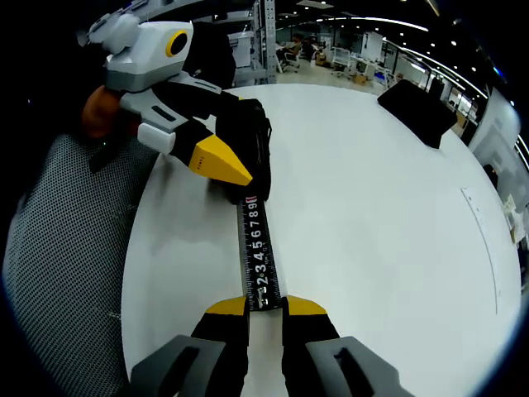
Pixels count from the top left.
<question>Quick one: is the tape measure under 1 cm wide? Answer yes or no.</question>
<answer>No.</answer>
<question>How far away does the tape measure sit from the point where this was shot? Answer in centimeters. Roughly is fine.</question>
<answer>11 cm.</answer>
